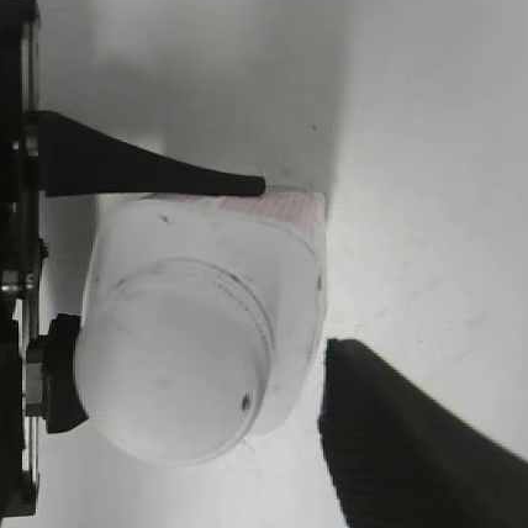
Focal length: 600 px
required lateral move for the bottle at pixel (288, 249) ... Right.
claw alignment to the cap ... Right 0.1 cm and up 0.8 cm.
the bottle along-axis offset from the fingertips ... 2.2 cm.
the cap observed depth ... 11.5 cm.
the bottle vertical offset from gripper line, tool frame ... Up 2.0 cm.
